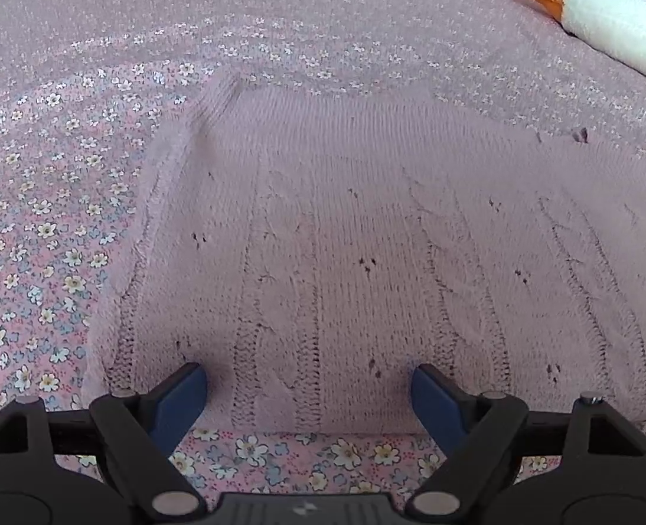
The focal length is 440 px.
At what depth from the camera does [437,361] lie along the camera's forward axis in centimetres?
16.2

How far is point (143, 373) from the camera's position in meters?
0.150

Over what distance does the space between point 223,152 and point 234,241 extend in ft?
0.238

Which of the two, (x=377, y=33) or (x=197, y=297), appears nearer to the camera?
(x=197, y=297)

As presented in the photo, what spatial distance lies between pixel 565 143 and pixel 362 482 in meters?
0.307

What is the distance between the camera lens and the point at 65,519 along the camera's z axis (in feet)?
0.160

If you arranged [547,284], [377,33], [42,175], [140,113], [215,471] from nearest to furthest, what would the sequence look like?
[215,471] < [547,284] < [42,175] < [140,113] < [377,33]

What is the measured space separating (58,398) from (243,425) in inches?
3.27

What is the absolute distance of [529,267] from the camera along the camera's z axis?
200 millimetres

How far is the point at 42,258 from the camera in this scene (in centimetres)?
20.2

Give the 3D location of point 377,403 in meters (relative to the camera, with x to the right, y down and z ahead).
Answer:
(0.020, 0.052, 0.157)

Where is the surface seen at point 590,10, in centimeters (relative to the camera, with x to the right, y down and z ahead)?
(39.9, -37.3, 48.5)

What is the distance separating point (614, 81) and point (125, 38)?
57.9 cm

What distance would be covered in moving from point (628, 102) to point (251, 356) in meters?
0.499

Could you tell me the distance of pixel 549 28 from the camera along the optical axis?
0.550 m

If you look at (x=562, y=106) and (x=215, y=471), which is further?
(x=562, y=106)

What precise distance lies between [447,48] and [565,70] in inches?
6.22

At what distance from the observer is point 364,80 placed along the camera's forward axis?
345mm

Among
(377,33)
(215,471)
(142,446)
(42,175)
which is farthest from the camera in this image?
(377,33)

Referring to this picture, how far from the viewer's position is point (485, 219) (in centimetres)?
22.1

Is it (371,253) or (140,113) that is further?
(140,113)

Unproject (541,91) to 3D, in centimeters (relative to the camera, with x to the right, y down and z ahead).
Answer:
(21.8, -17.0, 37.9)

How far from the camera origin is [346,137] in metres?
0.261
